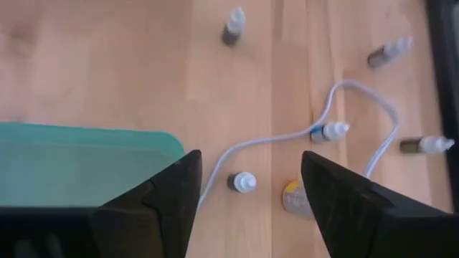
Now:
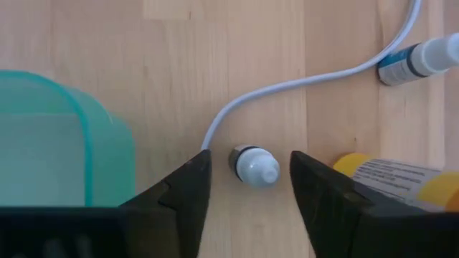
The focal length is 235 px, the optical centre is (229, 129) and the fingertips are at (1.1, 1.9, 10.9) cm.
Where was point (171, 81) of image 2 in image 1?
[197, 135]
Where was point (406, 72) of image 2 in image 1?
[322, 138]
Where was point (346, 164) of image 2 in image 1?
[290, 187]
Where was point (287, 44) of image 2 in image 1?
[262, 118]
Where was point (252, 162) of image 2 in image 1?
[243, 178]
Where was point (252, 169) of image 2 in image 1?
[242, 182]
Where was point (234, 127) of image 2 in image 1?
[231, 162]
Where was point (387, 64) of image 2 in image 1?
[314, 132]
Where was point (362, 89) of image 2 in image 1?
[302, 145]
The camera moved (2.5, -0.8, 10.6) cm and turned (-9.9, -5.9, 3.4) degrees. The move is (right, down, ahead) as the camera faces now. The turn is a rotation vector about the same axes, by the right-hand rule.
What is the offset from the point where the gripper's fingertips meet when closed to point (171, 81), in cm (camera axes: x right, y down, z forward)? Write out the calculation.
Match in image 1: (197, 135)
Lens distortion: small
With the camera's turn undone = (197, 135) rotated by (9.9, 5.9, -3.4) degrees = (220, 95)
Disparity in x = 220 − 171 = 49 px
Pixels from centre = 220 − 229 = -9 px
Depth = (focal length × move right − pixels from centre × move ahead) / disparity = (235 × 2.5 − (-9) × 10.6) / 49 = (587.5 − (-95.4)) / 49 = 682.9 / 49 = 13.9 cm
Right of the camera = (x − centre x) × depth / focal length = (171 − 229) × 13.9 / 235 = -3.4 cm
Down from the camera = (y − centre y) × depth / focal length = (81 − 129) × 13.9 / 235 = -2.8 cm
From the fingertips = (right, down, depth) − fingertips = (-3.4, -2.8, 13.9) − (1.1, 1.9, 10.9) = (-4.5, -4.7, 3.0) cm
Between the fingers? no
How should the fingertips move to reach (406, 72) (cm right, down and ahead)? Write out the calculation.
Match in image 1: (322, 138)
Lens distortion: small
With the camera's turn undone = (322, 138) rotated by (9.9, 5.9, -3.4) degrees = (352, 90)
Disparity in x = 352 − 406 = -54 px
Pixels from centre = 352 − 229 = 123 px
Depth = (focal length × move right − pixels from centre × move ahead) / disparity = (235 × 2.5 − 123 × 10.6) / (-54) = (587.5 − 1303.8) / (-54) = -716.3 / (-54) = 13.3 cm
Right of the camera ≈ 10.2 cm
Down from the camera ≈ -3.3 cm
From the fingertips = (right, down, depth) − fingertips = (10.2, -3.3, 13.3) − (1.1, 1.9, 10.9) = (9.1, -5.2, 2.4) cm
Between the fingers? no
